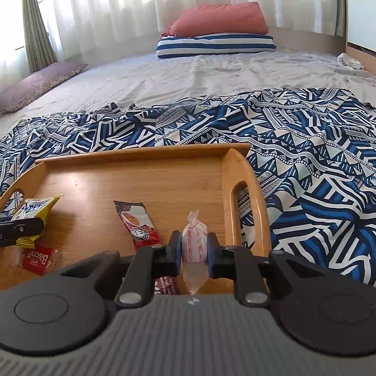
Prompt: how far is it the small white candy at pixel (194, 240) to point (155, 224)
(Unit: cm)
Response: approximately 10.3 centimetres

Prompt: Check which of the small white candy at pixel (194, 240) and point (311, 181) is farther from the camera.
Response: point (311, 181)

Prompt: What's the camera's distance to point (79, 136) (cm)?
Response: approximately 41.0 centimetres

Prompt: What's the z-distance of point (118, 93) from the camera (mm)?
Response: approximately 639 millimetres

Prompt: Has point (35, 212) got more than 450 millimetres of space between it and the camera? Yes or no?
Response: no

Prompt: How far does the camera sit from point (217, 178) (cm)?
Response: approximately 27.1 centimetres

